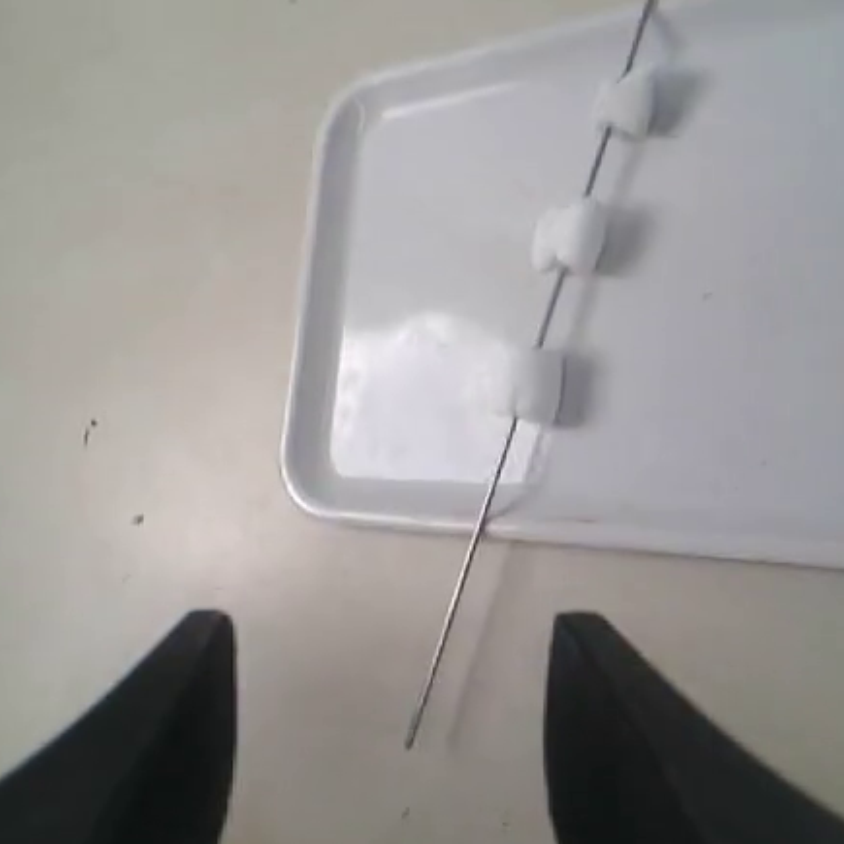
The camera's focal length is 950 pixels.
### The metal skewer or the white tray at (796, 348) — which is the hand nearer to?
the white tray

